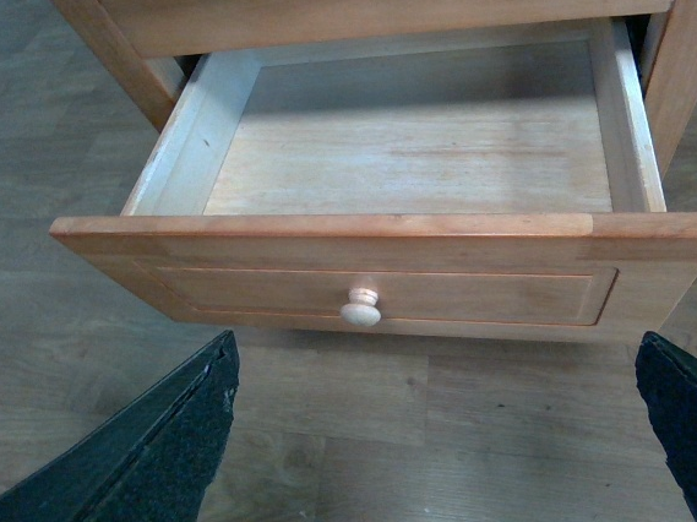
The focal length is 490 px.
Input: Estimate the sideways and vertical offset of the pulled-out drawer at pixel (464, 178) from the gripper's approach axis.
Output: right 52 mm, down 87 mm
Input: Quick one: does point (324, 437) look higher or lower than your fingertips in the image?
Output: lower
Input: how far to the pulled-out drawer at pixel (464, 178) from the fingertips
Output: about 301 mm
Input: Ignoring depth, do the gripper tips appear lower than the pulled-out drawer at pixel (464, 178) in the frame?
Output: yes
